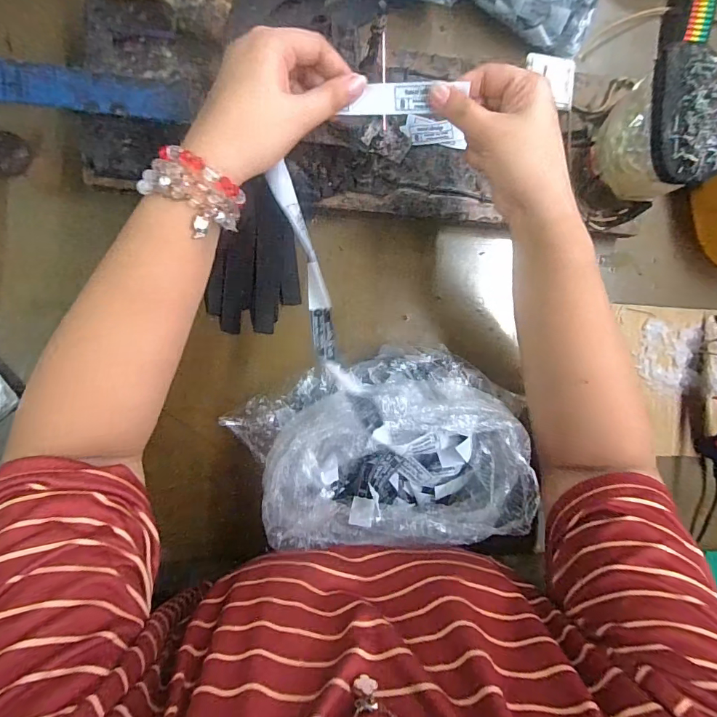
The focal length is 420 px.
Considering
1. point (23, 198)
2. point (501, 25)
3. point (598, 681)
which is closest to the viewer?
point (598, 681)

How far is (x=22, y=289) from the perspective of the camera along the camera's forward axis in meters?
0.367

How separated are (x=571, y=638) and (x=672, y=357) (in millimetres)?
328

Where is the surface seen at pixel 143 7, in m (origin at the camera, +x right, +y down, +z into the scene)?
(-0.171, -0.279, 0.333)

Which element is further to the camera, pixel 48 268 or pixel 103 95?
pixel 48 268

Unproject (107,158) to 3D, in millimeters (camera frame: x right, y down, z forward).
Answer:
(-199, -158, 332)

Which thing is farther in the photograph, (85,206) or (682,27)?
(682,27)

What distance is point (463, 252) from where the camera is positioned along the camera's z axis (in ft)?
1.367

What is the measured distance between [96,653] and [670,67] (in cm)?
51.7

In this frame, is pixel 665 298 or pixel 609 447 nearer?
pixel 609 447

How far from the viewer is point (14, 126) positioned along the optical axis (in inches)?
14.13

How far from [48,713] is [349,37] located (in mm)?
471

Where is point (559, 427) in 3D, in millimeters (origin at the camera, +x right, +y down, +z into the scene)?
(159, 54, 330)

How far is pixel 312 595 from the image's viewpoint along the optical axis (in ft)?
0.931

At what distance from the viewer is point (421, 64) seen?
380mm

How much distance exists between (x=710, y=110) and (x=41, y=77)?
48.8 centimetres

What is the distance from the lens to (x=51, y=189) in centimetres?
36.6

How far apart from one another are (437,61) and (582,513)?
401 mm

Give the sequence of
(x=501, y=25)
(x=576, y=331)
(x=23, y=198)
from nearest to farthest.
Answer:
(x=576, y=331)
(x=23, y=198)
(x=501, y=25)

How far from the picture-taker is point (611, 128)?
13.87 inches

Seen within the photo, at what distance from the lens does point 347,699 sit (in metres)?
0.214

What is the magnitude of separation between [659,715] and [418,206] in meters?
0.369

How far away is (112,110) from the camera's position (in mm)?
315
